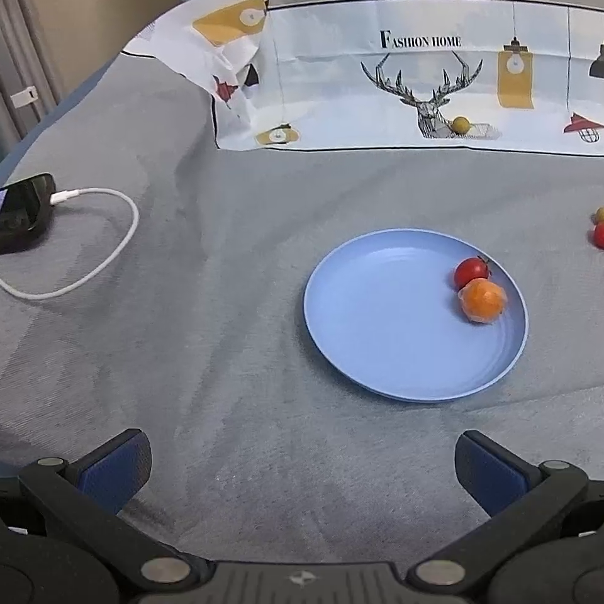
A grasp on the orange fruit at [482, 299] requires a jaw opening of about 0.039 m.
From the viewpoint of this photo, the grey cloth at [188, 341] is 0.408 m away.
